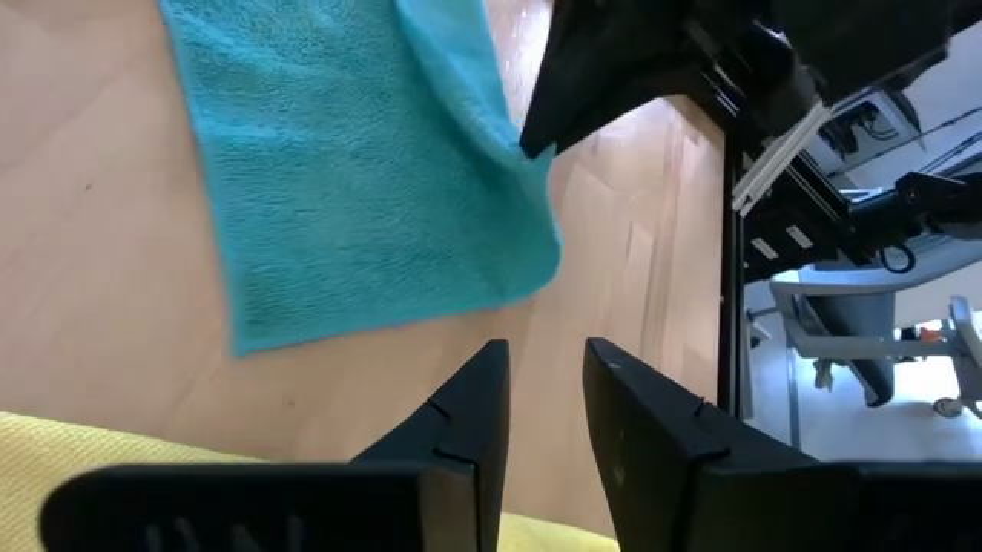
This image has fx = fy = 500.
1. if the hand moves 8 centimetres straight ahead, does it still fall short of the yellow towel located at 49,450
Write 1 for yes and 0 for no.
0
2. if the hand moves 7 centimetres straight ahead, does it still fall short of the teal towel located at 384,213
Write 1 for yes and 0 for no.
1
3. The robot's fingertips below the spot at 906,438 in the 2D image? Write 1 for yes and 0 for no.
0
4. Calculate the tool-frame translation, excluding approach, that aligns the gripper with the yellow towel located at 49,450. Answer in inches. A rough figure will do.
left 6 inches and down 2 inches
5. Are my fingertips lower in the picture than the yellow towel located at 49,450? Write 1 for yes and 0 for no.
0
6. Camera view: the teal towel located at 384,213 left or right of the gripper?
left
